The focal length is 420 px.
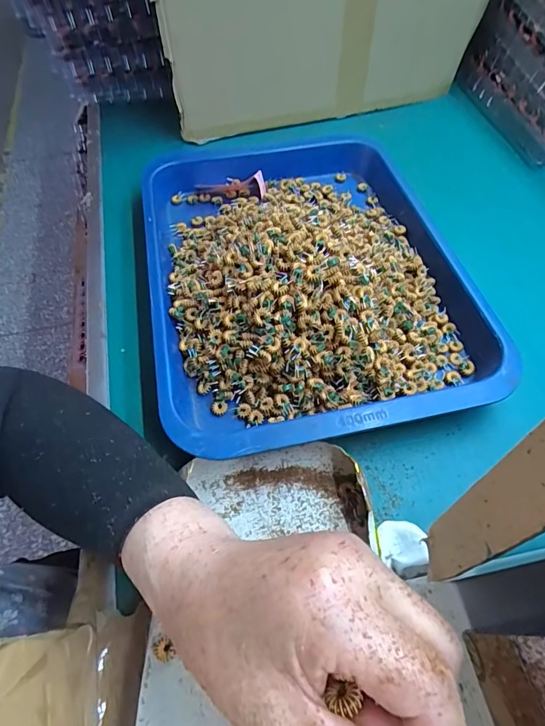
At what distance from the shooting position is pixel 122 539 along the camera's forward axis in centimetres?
20.7

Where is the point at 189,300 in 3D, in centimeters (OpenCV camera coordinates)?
(-7.4, -5.5, 37.4)

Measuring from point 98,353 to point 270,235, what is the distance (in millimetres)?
193

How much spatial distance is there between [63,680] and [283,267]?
0.988 feet

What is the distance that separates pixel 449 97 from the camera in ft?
2.129

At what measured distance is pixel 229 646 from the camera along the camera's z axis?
0.150 m

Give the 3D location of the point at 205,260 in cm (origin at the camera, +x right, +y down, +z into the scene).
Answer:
(-6.5, -10.1, 41.2)

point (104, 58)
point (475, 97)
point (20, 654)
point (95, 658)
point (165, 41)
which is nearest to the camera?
point (20, 654)

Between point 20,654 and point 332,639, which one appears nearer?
point 332,639

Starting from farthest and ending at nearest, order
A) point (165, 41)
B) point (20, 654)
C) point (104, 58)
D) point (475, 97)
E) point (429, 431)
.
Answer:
point (475, 97) → point (104, 58) → point (165, 41) → point (429, 431) → point (20, 654)

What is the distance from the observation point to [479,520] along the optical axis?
186 millimetres

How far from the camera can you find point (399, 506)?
317mm

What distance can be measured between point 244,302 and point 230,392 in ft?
0.246

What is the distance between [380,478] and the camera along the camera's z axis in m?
0.328

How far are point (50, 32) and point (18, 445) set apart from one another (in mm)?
579

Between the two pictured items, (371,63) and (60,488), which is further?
(371,63)

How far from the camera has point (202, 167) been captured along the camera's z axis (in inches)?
19.72

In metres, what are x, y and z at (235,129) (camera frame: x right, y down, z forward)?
(-0.052, -0.326, 0.587)

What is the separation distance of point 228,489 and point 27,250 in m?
1.558

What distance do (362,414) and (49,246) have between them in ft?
5.117

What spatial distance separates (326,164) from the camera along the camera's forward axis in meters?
0.530

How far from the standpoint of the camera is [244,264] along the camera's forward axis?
0.348 m

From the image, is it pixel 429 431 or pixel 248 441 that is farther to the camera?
pixel 429 431
